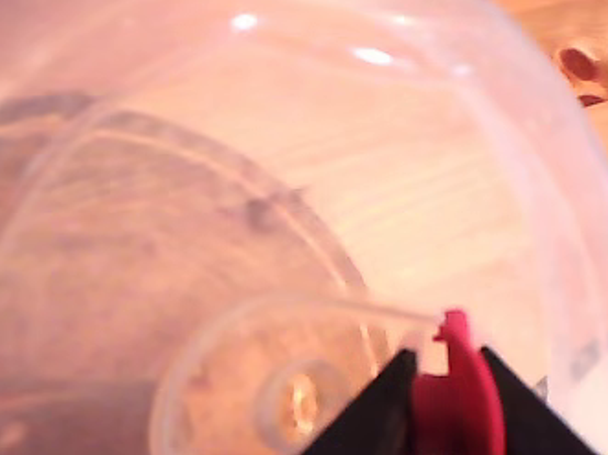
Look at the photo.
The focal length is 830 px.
Operator: Relative to the spot at pixel (469, 399), how far back does the spot at pixel (153, 230) sit in inches? Roughly is fine. Answer in a sentence.
Robot: The spot at pixel (153, 230) is 6 inches farther back.
Operator: Along the viewing direction, how far away is the dome at (186, 221) in inches? Roughly is fine. Tell me briefly.
Robot: Close to 11 inches.
Operator: How far away from the viewer does the spot at pixel (237, 263) sit in inches? Roughly is fine. Tell me briefly.
Robot: Approximately 11 inches.
Operator: The spot at pixel (320, 199) is how far from the camera in inches? Roughly is fine. Answer in a sentence.
Robot: That's 11 inches.
Operator: I'd like to know which is nearer the camera: the spot at pixel (239, 287) or the spot at pixel (540, 44). Answer in a sentence.
Robot: The spot at pixel (239, 287) is closer to the camera.
Operator: please estimate depth for the spot at pixel (280, 199)
In inches, please. Roughly is fine. Tell me briefly.
Robot: Depth: 11 inches.
Operator: In three-dimensional space, how far apart are the spot at pixel (540, 44) and the spot at pixel (239, 287) in inches? Roughly is fine. Tell me briefly.
Robot: Roughly 6 inches in a straight line.
Operator: Give an estimate of the distance between the spot at pixel (320, 199) and the dome at (186, 221). In inches, please. Roughly is fine. Tell me briefly.
Robot: 2 inches
